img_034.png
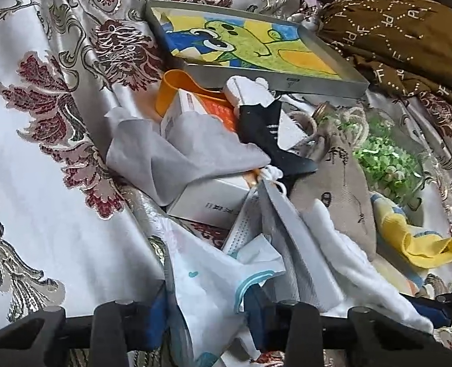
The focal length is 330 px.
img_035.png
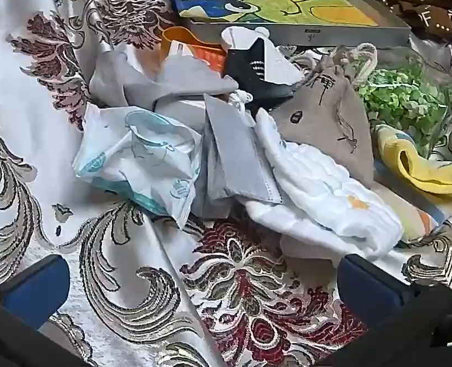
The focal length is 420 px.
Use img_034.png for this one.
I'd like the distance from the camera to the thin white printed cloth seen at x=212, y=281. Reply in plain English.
That's 5.5 inches.
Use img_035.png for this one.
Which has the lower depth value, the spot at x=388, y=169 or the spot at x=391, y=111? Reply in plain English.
The spot at x=388, y=169 is closer.
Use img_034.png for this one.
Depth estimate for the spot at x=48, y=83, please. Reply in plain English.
Roughly 8.8 inches from the viewpoint.
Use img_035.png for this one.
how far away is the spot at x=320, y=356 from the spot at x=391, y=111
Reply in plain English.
Looks like 11.2 inches.
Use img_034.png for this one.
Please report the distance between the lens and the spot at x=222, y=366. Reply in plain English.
Roughly 6.5 inches from the viewpoint.
